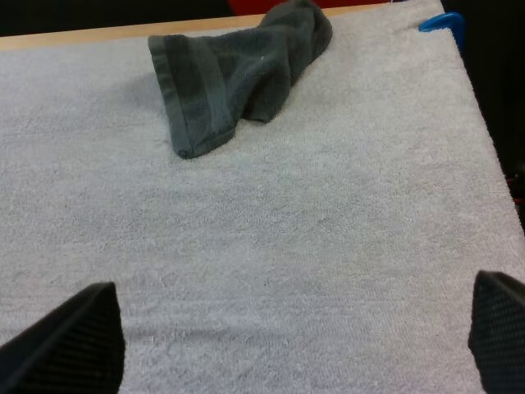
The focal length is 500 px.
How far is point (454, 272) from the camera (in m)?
0.372
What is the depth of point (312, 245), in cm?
40.5
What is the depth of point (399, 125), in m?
0.494
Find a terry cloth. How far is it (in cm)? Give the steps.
Pixel: (217, 81)
Opposite edges: (164, 99), (312, 60)
Apparent size = √((312 - 164)² + (99 - 60)²) = 153 px
Actual size ≈ 17.6 cm
Depth = focal length × actual size / apparent size = 500 × 17.6 / 153 = 57.5 cm
